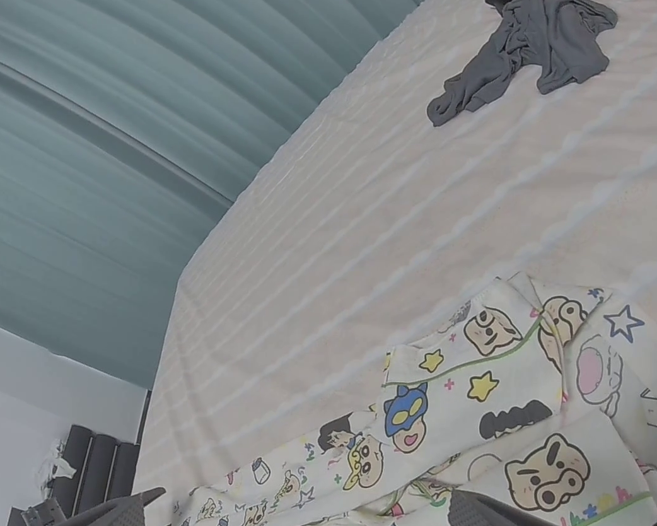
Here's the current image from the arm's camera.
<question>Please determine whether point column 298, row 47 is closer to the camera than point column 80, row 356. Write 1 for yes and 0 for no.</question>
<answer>1</answer>
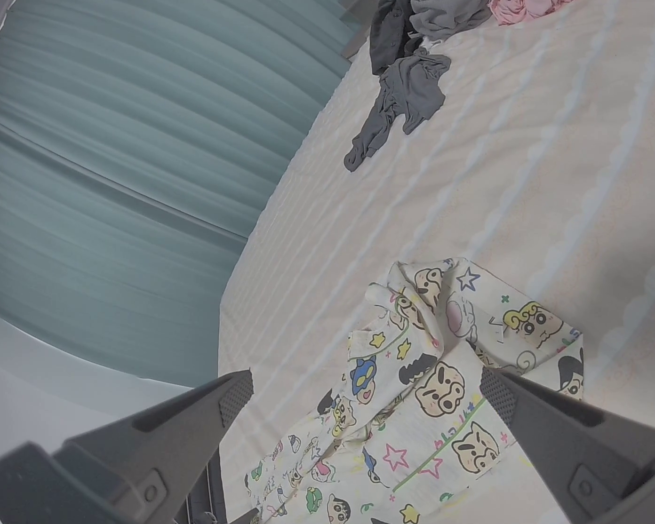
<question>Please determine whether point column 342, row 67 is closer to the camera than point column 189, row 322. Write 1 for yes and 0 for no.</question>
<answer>1</answer>
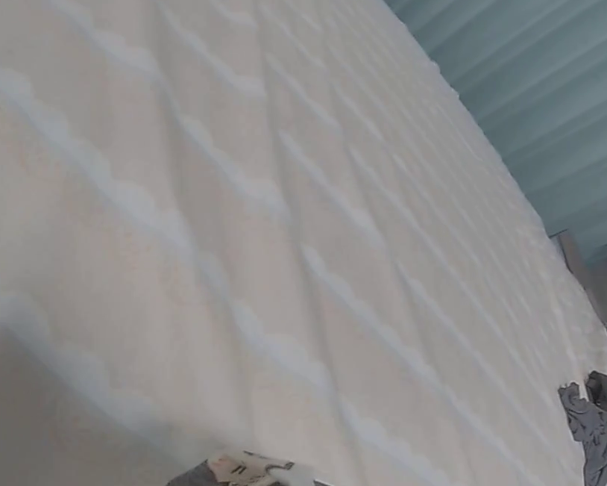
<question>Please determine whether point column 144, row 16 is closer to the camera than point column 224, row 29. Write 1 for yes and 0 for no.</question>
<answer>1</answer>
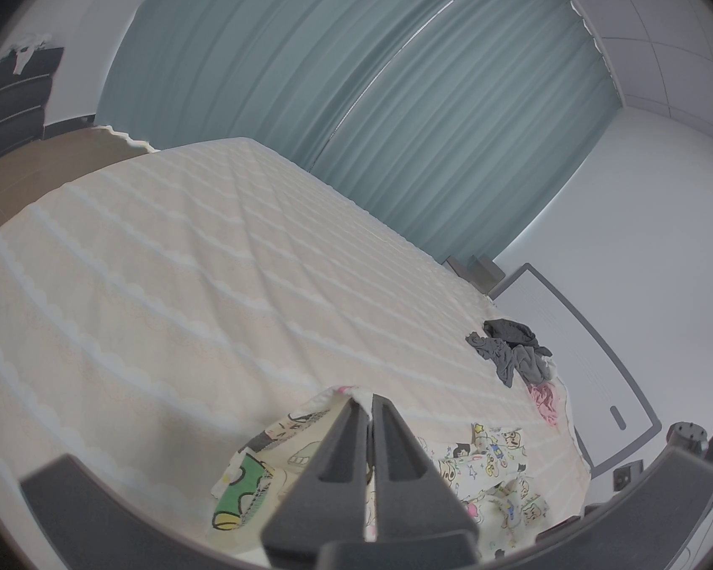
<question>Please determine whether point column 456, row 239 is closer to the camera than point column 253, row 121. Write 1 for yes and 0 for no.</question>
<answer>0</answer>
